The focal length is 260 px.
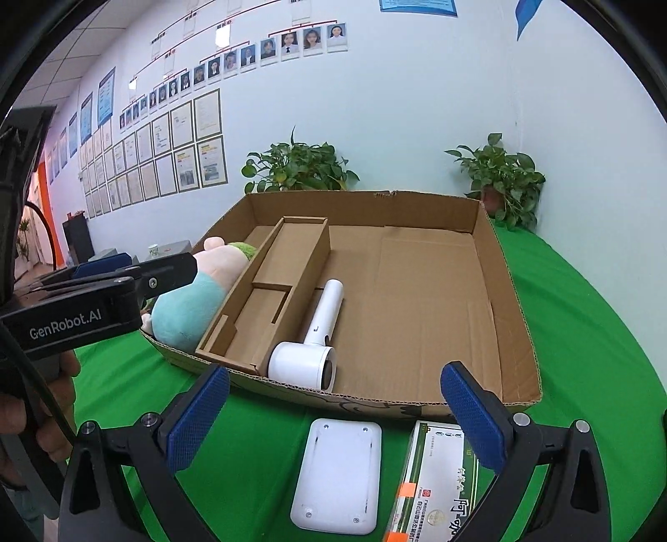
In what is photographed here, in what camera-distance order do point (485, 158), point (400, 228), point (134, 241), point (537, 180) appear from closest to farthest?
1. point (400, 228)
2. point (537, 180)
3. point (485, 158)
4. point (134, 241)

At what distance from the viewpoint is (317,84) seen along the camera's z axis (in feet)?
3.130

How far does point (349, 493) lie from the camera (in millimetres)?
138

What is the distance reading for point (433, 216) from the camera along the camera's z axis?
1.289 feet

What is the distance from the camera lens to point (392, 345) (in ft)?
0.911

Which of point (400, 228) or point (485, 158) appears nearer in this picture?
point (400, 228)

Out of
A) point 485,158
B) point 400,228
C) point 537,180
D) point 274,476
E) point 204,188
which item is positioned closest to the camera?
point 274,476

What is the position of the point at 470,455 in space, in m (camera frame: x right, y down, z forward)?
(0.109, 0.132, 0.149)

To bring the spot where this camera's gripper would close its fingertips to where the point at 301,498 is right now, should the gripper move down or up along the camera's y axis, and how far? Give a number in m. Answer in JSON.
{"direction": "down", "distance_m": 0.111}

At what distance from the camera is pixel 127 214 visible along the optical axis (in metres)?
1.743

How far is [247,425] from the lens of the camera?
0.205 meters

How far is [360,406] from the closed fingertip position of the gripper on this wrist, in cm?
8.8

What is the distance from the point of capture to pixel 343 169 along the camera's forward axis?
1.134 m

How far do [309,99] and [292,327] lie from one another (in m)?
1.217

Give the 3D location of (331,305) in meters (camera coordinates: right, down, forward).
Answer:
(-0.002, 0.019, 0.291)

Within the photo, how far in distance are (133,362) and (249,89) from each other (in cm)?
144.2

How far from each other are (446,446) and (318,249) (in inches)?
11.09

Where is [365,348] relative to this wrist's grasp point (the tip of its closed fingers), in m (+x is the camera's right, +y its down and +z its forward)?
(0.035, 0.030, 0.151)

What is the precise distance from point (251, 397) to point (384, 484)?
153 mm

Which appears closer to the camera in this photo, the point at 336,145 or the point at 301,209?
the point at 301,209

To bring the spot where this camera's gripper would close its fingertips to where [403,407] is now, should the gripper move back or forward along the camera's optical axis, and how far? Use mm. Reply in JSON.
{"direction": "forward", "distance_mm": 50}

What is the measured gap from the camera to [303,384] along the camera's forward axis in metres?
0.210

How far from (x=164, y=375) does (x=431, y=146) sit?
121.5cm

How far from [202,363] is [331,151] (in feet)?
3.683

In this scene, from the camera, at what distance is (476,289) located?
31.7 centimetres

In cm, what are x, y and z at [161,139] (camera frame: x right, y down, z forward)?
(-125.7, -108.9, 132.0)

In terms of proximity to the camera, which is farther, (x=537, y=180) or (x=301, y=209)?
(x=537, y=180)
